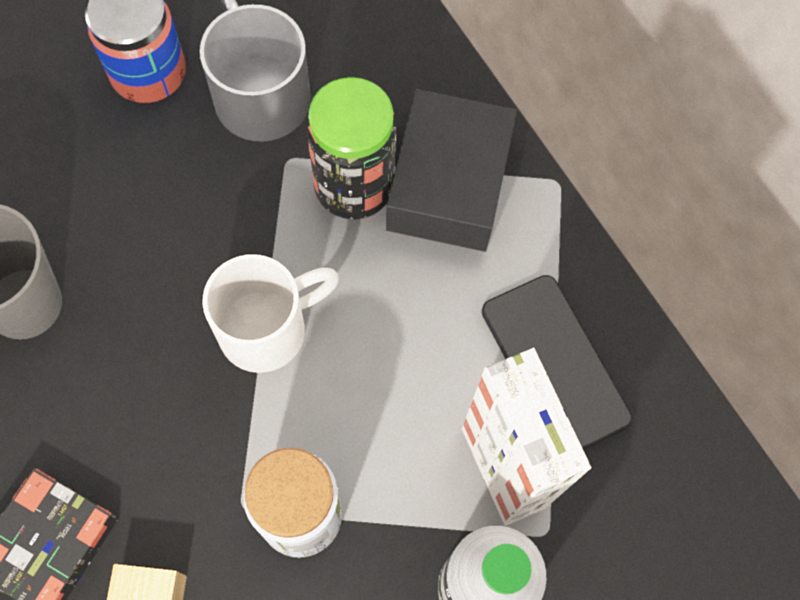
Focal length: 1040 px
Q: How far is the mug near <256, 65> from me, looking through this camera? Tell me briefly.
A: Roughly 37.5 in.
Q: Planning a pinch grasp on the box near <450, 170>: how wide is it? Tell me briefly.
A: It's about 3.5 in across.
Q: In terms of distance to the camera, which is greater: the box near <450, 170> or the bottle? Tell me briefly.
A: The box is the farther one.
